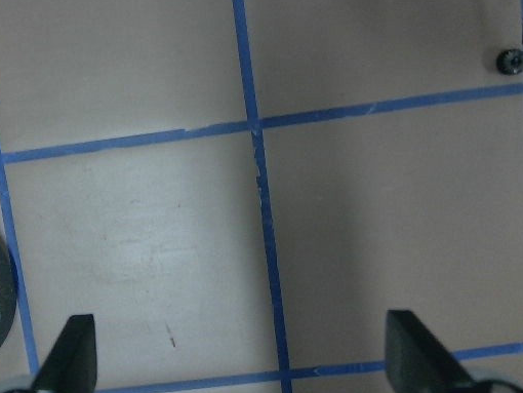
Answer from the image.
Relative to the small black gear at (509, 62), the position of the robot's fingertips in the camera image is lower.
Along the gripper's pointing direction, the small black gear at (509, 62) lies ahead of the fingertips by 26cm.
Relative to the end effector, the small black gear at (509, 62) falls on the right.
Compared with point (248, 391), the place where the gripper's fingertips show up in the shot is higher.
